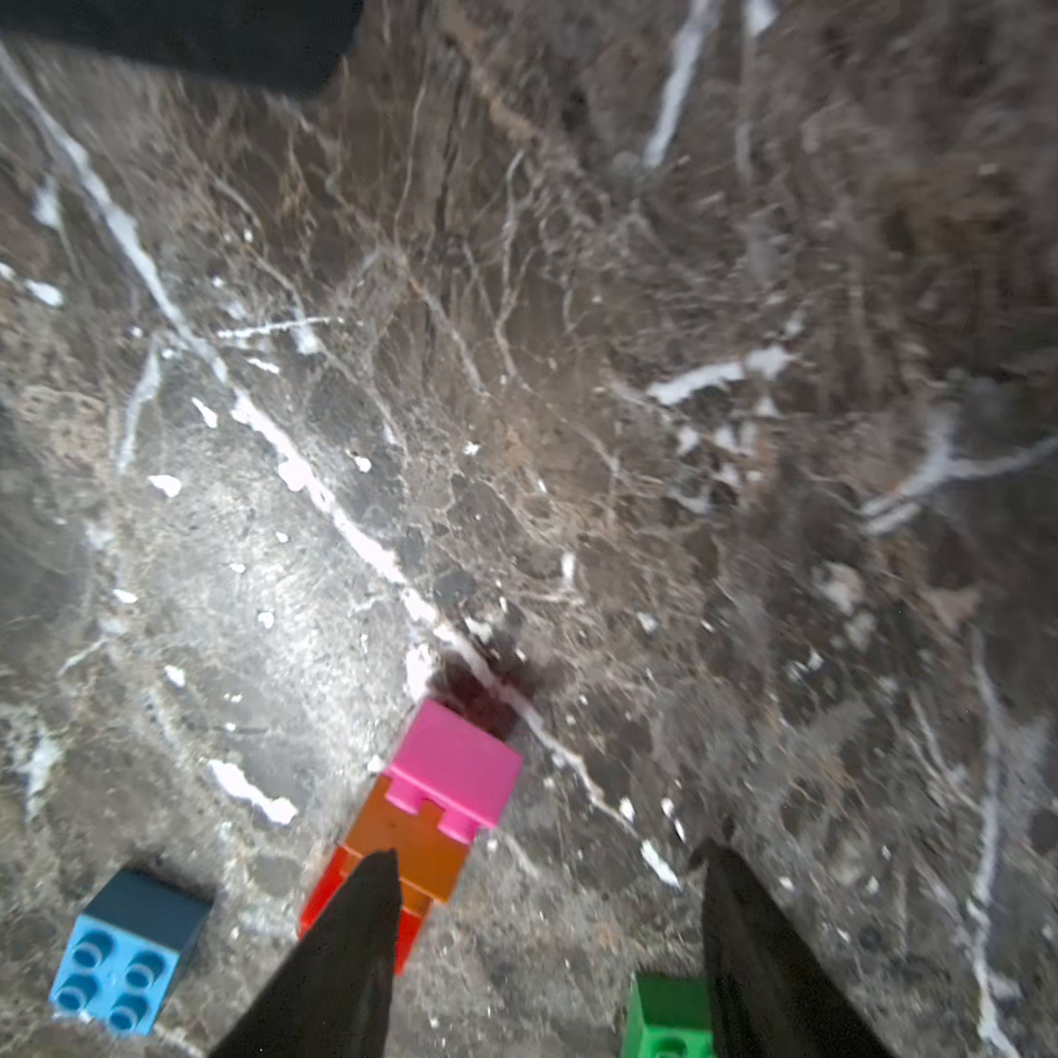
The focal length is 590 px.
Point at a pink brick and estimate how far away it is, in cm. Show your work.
Pixel: (456, 765)
Edges: (401, 745), (505, 804)
Size in the image = √((505 − 401)² + (804 − 745)²) = 120 px
Real size ≈ 3.1 cm
Depth = focal length × real size ÷ size in the image = 590 × 3.1 ÷ 120 = 15.2 cm
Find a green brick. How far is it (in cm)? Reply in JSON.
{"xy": [685, 1026], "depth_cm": 19.1}
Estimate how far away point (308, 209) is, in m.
0.156
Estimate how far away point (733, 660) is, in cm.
18.4
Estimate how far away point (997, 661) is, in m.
0.186
